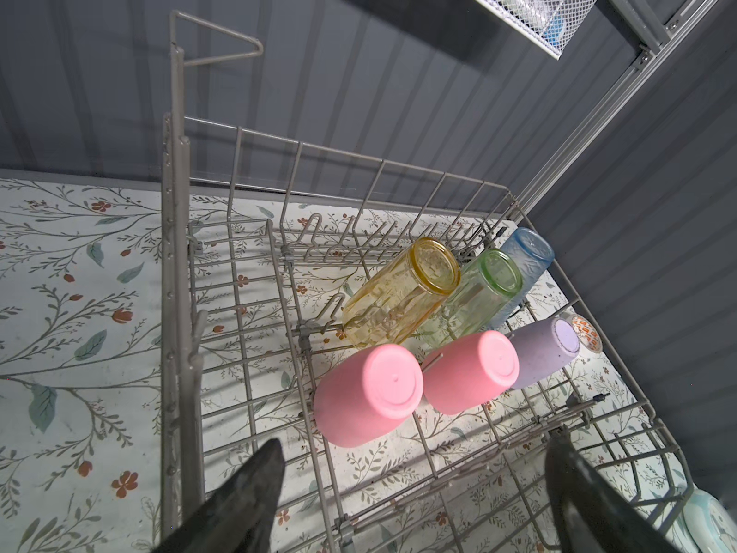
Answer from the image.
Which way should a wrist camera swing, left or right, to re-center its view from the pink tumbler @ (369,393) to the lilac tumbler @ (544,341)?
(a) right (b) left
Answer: a
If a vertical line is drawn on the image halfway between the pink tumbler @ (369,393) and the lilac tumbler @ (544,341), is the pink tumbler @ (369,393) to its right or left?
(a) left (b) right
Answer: a
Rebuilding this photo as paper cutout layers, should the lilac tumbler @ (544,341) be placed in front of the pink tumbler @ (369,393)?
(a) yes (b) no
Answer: b
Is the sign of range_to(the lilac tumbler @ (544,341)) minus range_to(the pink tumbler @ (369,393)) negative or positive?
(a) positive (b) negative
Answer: a
